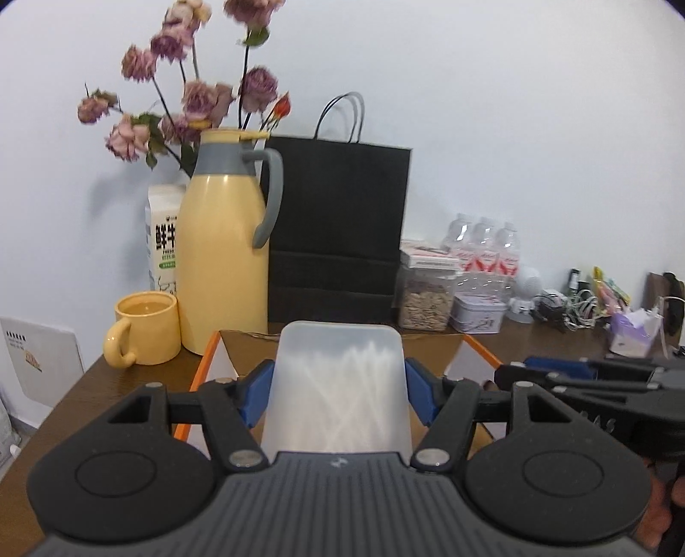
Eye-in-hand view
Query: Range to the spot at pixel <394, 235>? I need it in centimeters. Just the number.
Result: 54.6
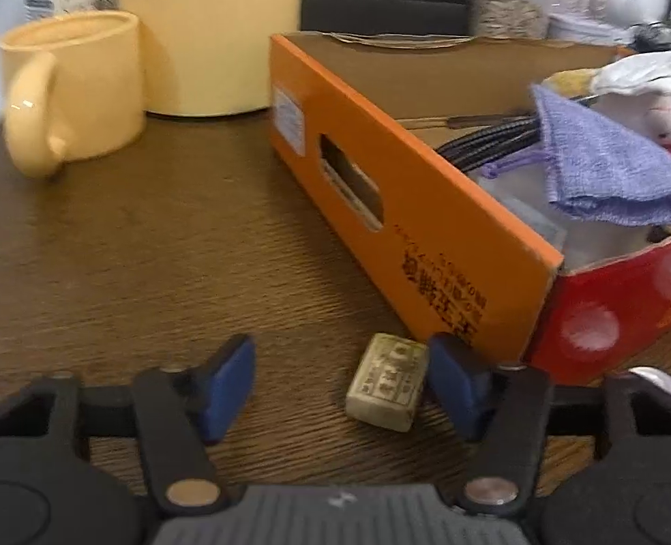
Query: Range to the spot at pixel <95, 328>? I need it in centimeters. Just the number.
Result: 18.4
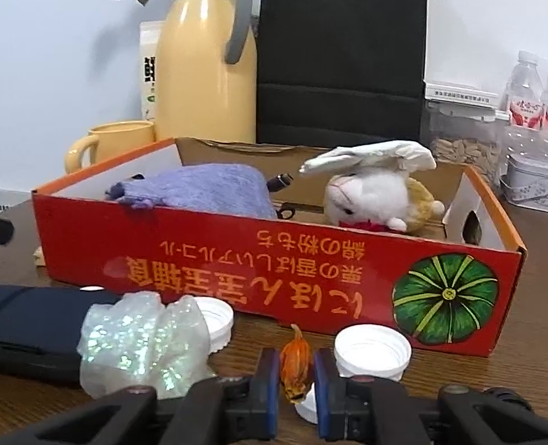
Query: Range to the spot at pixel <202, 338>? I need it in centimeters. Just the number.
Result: 18.8
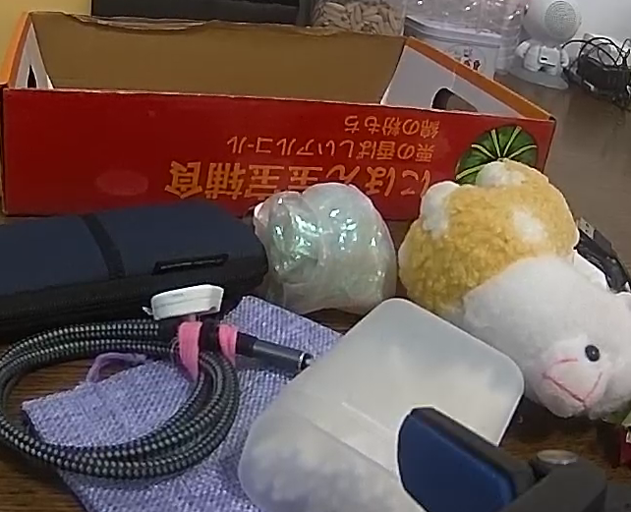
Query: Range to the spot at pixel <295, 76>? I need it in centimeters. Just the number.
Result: 61.1
